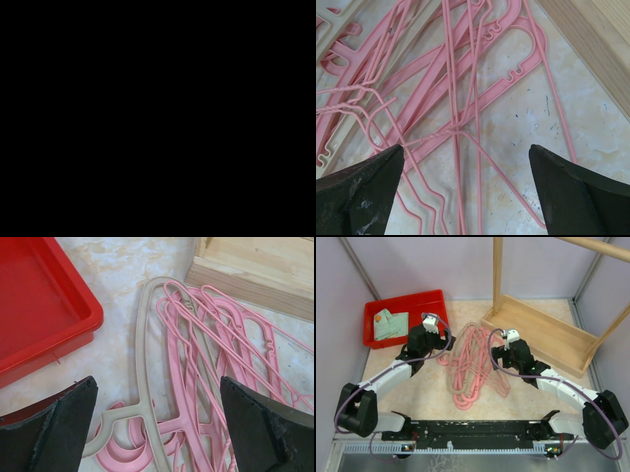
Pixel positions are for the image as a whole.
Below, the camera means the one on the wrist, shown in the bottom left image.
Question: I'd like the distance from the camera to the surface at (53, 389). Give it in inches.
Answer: 11.0 inches

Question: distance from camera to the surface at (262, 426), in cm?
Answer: 9.1 centimetres

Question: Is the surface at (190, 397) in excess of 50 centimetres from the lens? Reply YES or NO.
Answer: NO

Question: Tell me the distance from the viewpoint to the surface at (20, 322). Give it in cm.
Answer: 30.4 centimetres

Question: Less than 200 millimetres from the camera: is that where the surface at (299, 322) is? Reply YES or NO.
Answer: NO

